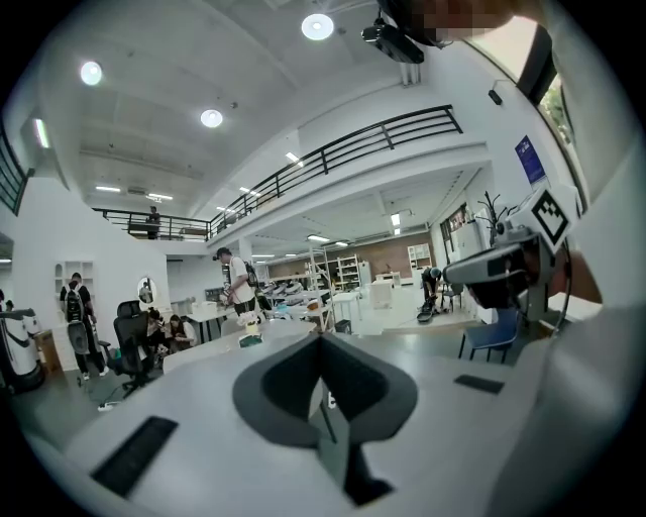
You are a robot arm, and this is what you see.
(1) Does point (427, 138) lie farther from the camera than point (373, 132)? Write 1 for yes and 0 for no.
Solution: 0
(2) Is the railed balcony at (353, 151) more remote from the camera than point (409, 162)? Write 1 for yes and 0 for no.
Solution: 1
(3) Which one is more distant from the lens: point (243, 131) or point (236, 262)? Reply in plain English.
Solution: Point (243, 131) is the more distant one.
